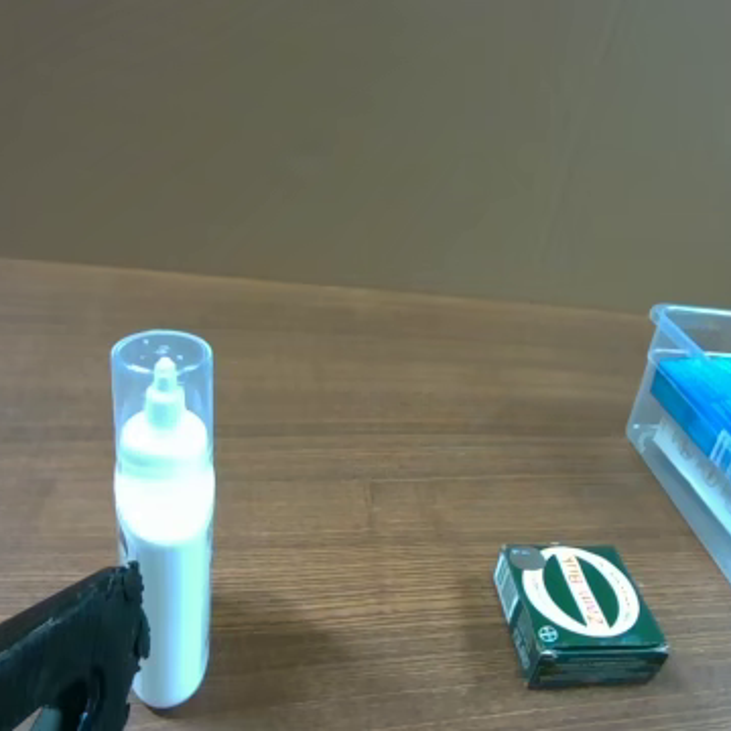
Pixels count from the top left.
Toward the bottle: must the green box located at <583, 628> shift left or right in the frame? left
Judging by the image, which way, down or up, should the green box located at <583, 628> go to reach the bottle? up
